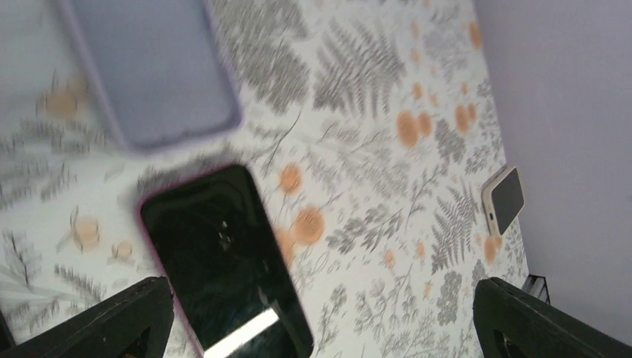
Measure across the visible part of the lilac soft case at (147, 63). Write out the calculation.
True size ≈ 7.8 cm
Opposite edges: (91, 83), (216, 40)
Size in pixels = √((216 - 91)² + (83 - 40)²) = 132 px
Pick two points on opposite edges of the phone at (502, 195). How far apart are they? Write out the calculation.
True size ≈ 8.0 cm
Opposite edges: (498, 176), (509, 226)
Size in pixels = √((509 - 498)² + (226 - 176)²) = 51 px
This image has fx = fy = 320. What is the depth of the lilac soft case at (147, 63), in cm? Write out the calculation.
Distance from the camera = focal length × true size / size in pixels = 320 × 7.8 / 132 = 18.9 cm
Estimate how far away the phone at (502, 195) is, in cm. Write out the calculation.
Distance from the camera = focal length × true size / size in pixels = 320 × 8.0 / 51 = 50.2 cm
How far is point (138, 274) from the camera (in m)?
0.166
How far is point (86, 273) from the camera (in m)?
0.152
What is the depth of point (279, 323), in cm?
21.3
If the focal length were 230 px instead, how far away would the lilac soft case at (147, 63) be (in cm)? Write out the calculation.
Distance from the camera = focal length × true size / size in pixels = 230 × 7.8 / 132 = 13.6 cm
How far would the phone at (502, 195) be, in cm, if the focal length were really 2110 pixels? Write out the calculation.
Distance from the camera = focal length × true size / size in pixels = 2110 × 8.0 / 51 = 331.0 cm
